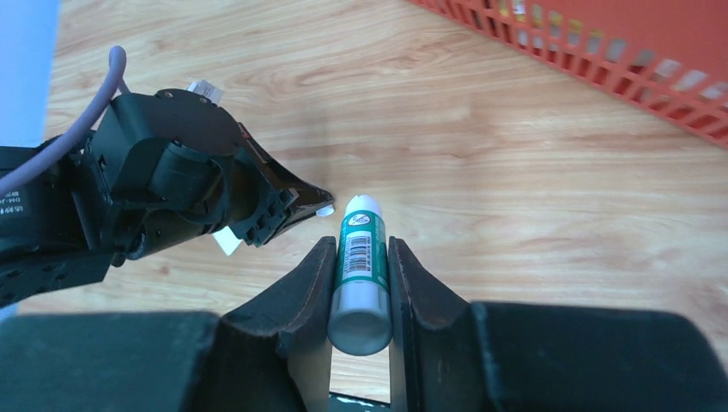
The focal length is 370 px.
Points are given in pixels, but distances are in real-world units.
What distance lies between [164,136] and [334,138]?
0.854 feet

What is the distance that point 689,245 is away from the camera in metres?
0.292

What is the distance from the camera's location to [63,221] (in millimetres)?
193

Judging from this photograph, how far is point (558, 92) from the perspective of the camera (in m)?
0.343

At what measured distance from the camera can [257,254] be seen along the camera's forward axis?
453 mm

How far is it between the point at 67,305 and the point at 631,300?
0.755 m

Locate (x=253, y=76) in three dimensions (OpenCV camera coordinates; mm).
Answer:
(-143, -170, 491)

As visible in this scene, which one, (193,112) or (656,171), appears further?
(656,171)

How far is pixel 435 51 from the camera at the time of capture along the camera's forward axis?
0.396m

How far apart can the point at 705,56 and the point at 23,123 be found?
0.948m

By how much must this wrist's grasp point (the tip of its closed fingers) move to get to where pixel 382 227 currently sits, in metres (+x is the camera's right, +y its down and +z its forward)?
(0.015, -0.008, 0.002)

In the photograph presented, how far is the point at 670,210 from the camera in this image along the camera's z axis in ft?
0.983

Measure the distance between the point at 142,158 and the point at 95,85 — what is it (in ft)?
1.928

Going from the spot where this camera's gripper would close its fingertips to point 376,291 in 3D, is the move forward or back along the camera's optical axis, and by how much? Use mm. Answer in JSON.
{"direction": "back", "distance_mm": 39}

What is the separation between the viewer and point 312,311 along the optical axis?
8.1 cm

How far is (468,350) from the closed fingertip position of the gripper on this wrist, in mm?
110

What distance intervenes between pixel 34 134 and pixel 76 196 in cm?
67.6

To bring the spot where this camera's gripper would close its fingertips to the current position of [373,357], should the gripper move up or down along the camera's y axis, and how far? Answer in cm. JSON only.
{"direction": "down", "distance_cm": 14.1}

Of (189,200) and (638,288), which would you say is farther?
(638,288)

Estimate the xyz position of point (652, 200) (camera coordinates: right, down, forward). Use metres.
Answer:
(0.244, -0.003, 0.305)

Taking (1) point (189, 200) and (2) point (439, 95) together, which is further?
(2) point (439, 95)

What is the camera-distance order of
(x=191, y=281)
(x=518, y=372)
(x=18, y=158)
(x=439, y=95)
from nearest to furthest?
1. (x=518, y=372)
2. (x=18, y=158)
3. (x=439, y=95)
4. (x=191, y=281)

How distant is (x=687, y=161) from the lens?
0.981ft

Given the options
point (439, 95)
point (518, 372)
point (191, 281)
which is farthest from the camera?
point (191, 281)

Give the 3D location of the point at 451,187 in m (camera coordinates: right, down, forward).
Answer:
(0.092, -0.016, 0.371)

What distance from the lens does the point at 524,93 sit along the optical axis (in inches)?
13.97

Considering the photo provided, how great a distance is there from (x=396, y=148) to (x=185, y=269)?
32.8cm
